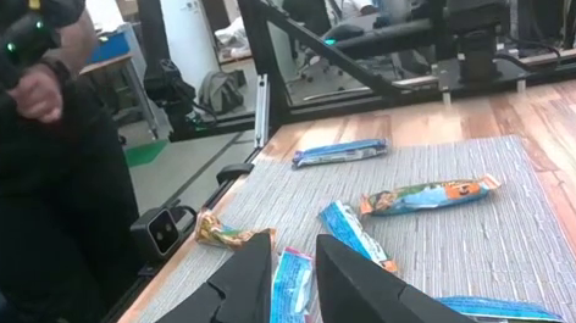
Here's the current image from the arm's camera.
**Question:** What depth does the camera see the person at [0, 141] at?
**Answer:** About 57.0 centimeters from the camera.

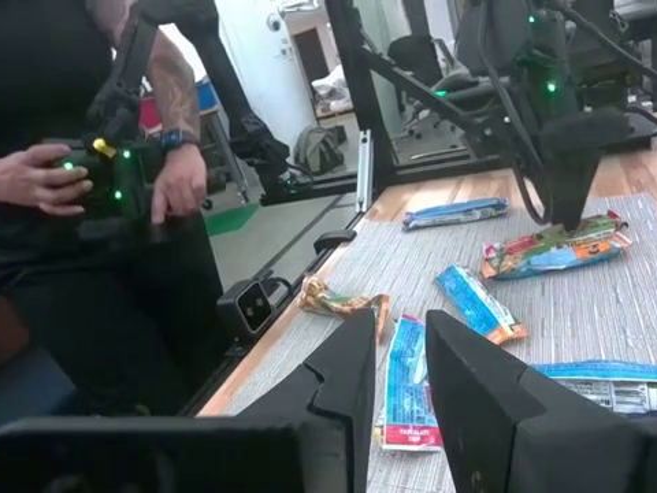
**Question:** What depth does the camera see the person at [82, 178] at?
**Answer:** About 56.7 centimeters from the camera.

